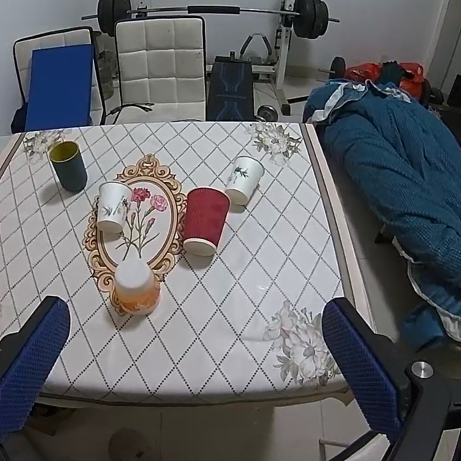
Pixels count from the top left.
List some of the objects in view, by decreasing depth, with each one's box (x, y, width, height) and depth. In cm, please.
1. red plastic bag: [345, 63, 37, 19], 213.6 cm
2. red plastic bag: [399, 62, 26, 39], 201.7 cm
3. white cushioned chair: [115, 16, 91, 107], 138.6 cm
4. blue board: [25, 44, 68, 87], 127.6 cm
5. white cushioned chair: [13, 26, 93, 99], 126.2 cm
6. dark green cup: [48, 141, 40, 51], 71.2 cm
7. white paper cup: [225, 156, 39, 50], 67.8 cm
8. white paper cup: [97, 182, 35, 53], 64.7 cm
9. red paper cup: [183, 187, 47, 70], 61.3 cm
10. orange and white cup: [114, 256, 46, 59], 49.3 cm

